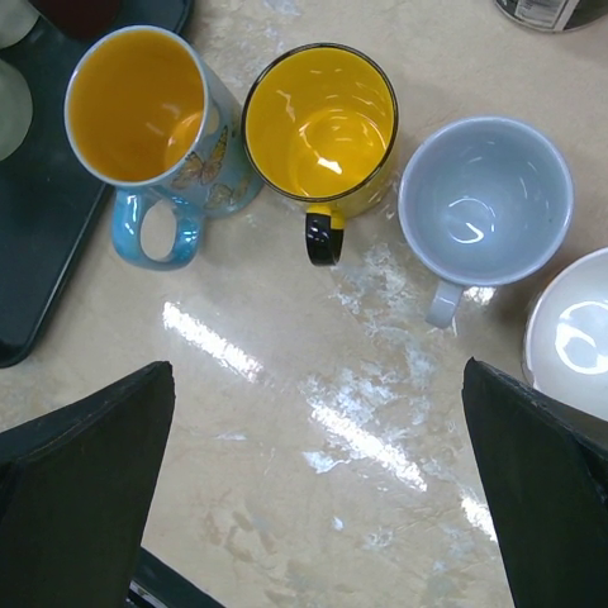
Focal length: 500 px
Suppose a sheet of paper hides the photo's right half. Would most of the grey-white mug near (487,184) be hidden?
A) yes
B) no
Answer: A) yes
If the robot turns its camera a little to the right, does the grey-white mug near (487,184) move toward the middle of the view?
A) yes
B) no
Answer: A) yes
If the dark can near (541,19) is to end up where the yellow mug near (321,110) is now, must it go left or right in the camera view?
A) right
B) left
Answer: B) left
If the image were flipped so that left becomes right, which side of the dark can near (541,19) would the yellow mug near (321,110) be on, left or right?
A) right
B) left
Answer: A) right
